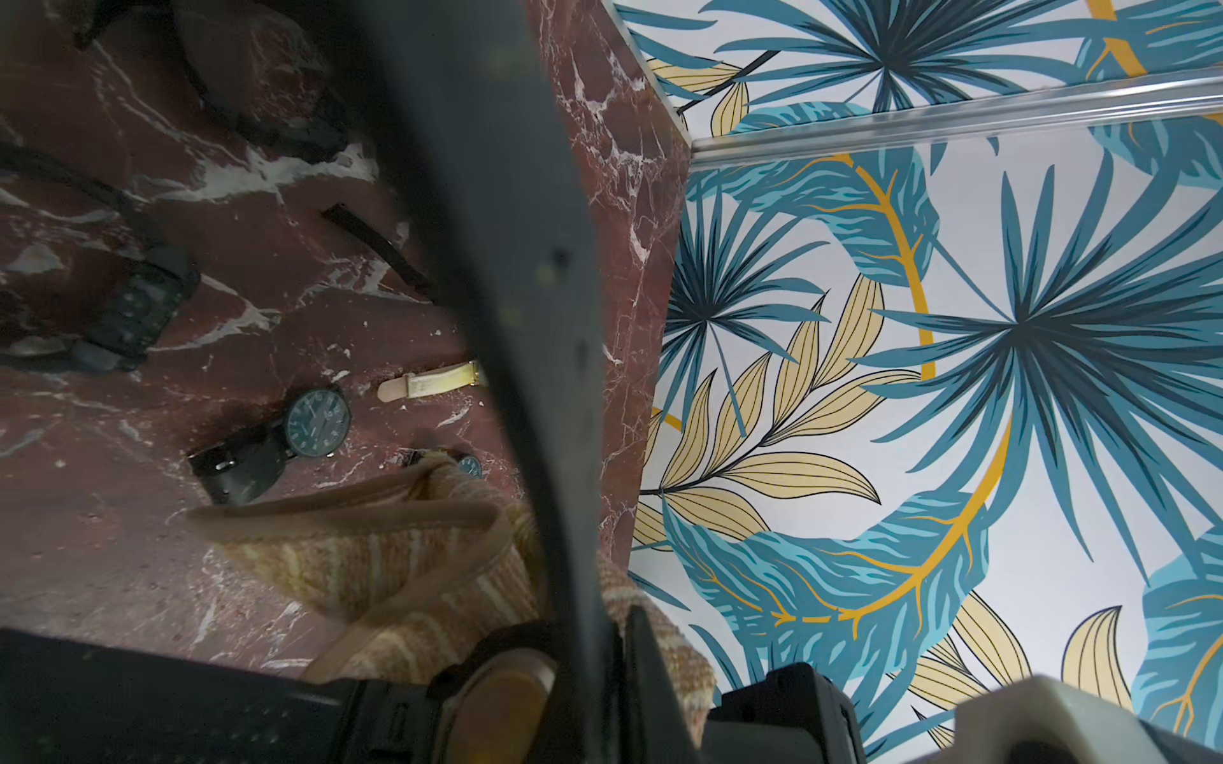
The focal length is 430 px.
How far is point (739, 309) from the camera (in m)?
0.719
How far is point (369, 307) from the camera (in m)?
0.288
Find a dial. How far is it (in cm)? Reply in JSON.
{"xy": [316, 420], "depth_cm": 25.8}
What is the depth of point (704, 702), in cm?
11.6
